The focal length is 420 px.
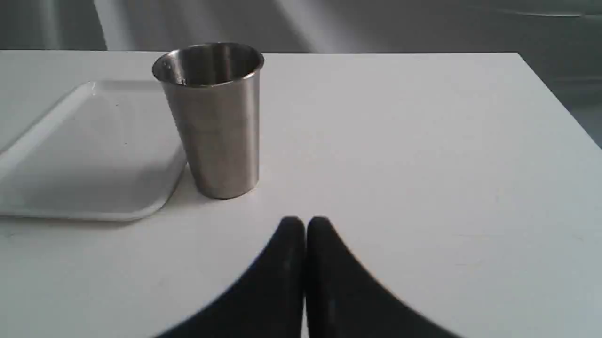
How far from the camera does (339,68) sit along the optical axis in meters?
0.64

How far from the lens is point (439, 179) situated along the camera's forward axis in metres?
0.41

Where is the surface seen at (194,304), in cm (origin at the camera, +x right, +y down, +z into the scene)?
(-7.5, 10.2, 29.5)

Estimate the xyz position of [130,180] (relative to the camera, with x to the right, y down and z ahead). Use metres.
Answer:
(-0.166, 0.021, 0.409)

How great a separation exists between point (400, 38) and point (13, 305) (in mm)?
1067

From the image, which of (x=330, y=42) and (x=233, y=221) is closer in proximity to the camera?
(x=233, y=221)

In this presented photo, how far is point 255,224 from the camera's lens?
0.36m

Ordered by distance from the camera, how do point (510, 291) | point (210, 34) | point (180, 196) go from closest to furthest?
point (510, 291) → point (180, 196) → point (210, 34)

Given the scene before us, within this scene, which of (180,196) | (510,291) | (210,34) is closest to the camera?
(510,291)

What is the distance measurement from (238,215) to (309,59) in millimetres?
371

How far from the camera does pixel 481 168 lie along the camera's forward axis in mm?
432

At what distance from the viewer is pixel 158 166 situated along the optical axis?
1.408 ft

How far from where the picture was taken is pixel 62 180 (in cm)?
40.7

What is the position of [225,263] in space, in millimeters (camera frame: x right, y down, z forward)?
(-58, 81, 326)

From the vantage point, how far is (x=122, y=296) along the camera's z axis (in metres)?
0.30

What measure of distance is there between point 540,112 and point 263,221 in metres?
0.38

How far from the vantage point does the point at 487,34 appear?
3.769 feet

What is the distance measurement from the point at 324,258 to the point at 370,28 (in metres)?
1.11

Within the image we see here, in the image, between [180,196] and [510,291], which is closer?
[510,291]

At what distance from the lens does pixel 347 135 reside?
482 millimetres

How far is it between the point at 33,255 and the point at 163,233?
3.87 inches

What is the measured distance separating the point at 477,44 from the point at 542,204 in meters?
0.90

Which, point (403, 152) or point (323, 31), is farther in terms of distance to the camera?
point (323, 31)
